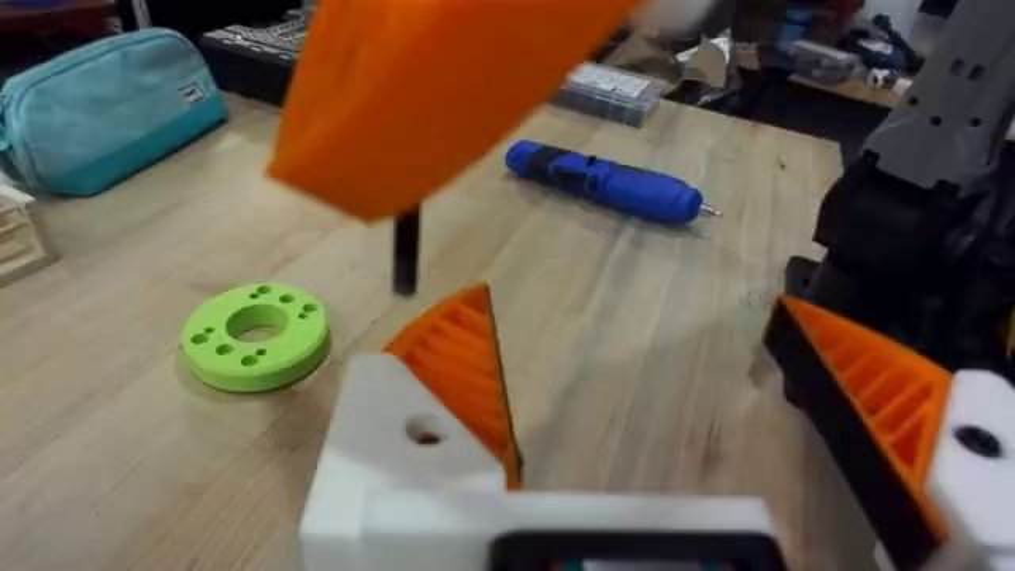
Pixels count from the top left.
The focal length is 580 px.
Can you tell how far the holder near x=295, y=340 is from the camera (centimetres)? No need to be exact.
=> 37cm.
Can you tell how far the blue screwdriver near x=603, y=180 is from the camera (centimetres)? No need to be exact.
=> 57cm.
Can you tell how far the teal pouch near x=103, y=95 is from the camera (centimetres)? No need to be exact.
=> 51cm.
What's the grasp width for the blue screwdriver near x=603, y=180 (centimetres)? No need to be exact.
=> 4cm.
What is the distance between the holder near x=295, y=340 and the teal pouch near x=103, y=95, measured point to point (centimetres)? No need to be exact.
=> 33cm.
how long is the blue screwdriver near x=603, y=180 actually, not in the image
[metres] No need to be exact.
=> 0.23m.
